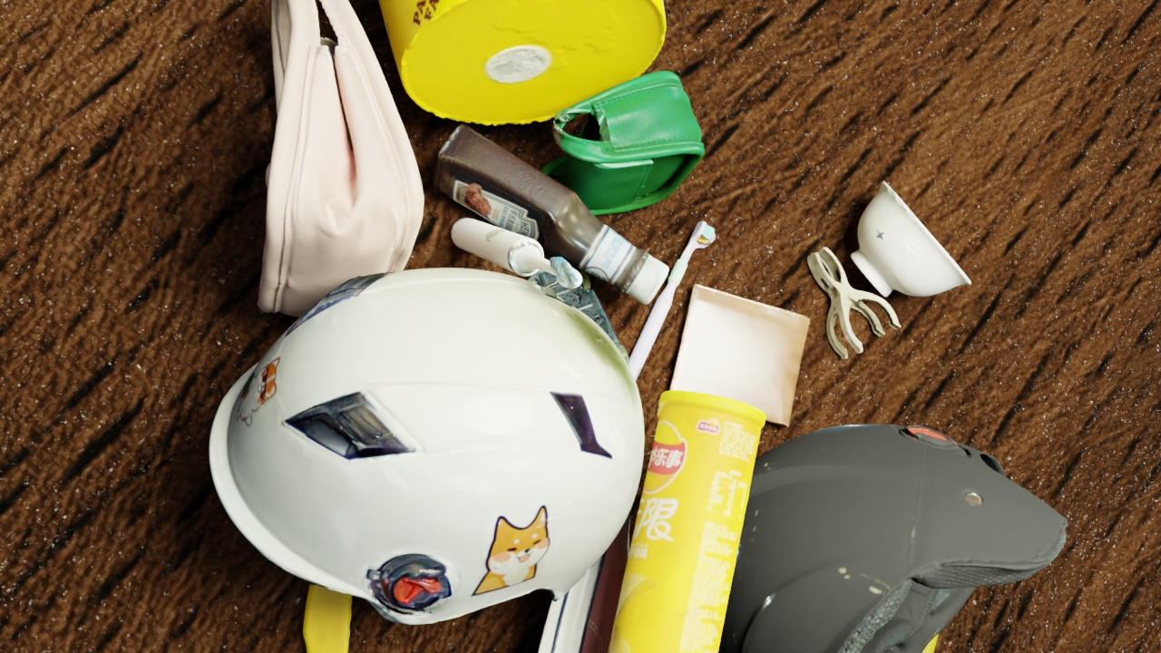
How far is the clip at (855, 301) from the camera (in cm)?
75.7
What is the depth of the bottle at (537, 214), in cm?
65.0
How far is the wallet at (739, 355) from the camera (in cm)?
72.4
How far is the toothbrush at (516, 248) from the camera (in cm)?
57.5
